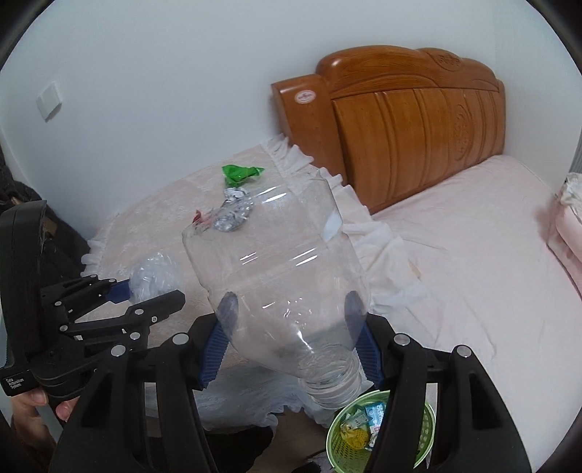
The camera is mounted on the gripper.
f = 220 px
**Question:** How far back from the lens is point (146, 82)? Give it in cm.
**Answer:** 39.1 centimetres

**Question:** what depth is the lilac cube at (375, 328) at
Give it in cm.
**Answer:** lilac cube not visible

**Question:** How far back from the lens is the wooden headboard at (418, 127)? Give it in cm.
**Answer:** 60.8 centimetres

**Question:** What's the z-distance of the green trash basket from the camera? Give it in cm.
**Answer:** 36.9 centimetres

